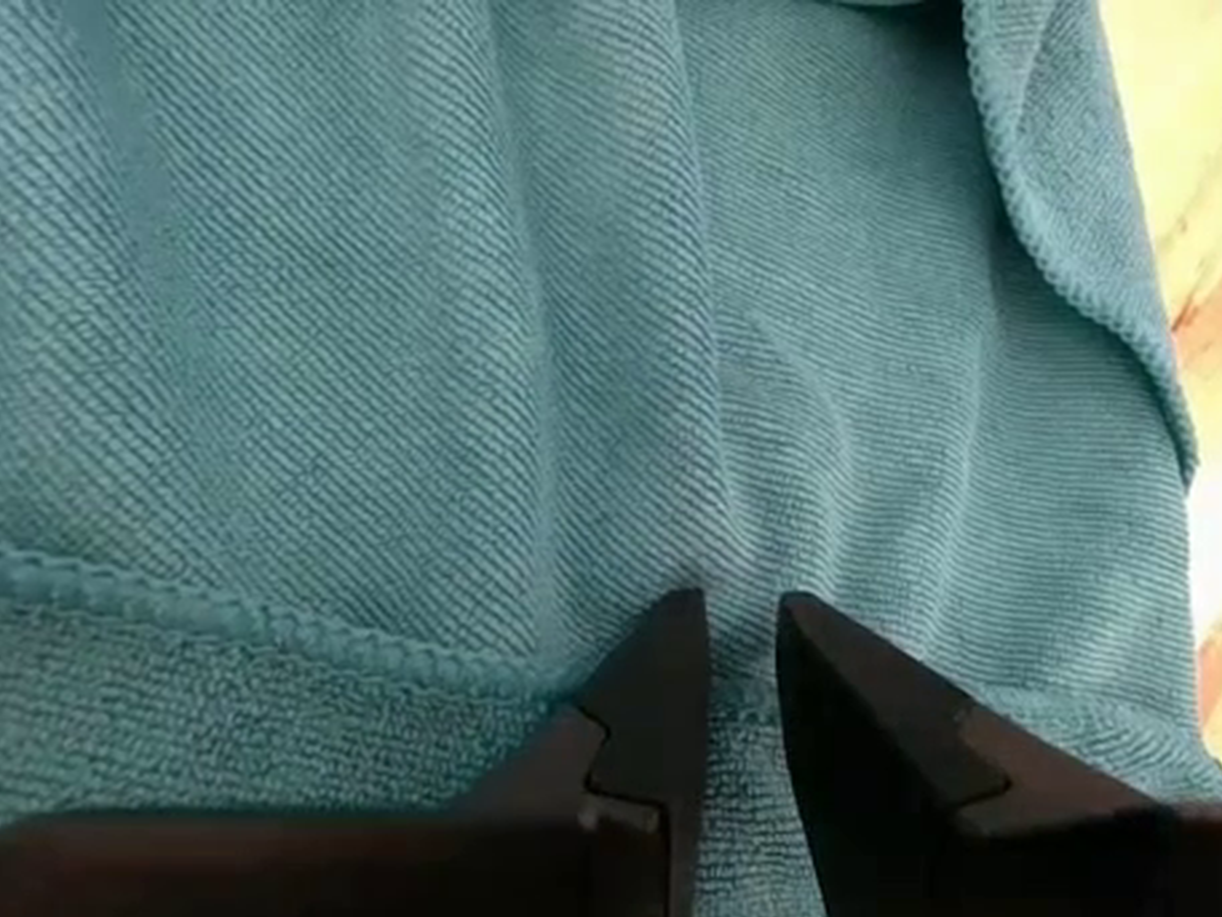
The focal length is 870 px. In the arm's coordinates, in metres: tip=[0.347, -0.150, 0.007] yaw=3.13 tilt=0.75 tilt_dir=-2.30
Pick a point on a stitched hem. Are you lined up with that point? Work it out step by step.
Stitched hem: pixel (209, 602)
Going straight down, the gripper lands at: (719, 641)
Gap right in the image ≈ -0.060 m
Gap up in the image ≈ 0.003 m
Image right, in the arm's axes = (cos(yaw), sin(yaw)) = (cos(3.13), sin(3.13)) = (-1.000, 0.012)
Image up, in the arm's axes = (-sin(yaw), cos(yaw)) = (-0.012, -1.000)
Move = gap right * image right + gap up * image up = -0.060 * (-1.000, 0.012) + 0.003 * (-0.012, -1.000) = (0.060, -0.004) m
New position = tip + move = (0.347, -0.150) + (0.060, -0.004) = (0.407, -0.154) m
Distance to move = sqrt(0.060^2 + (-0.004)^2) = 0.060 m
Lined up (within 0.02 m)? 0.060 >= 0.02, so no
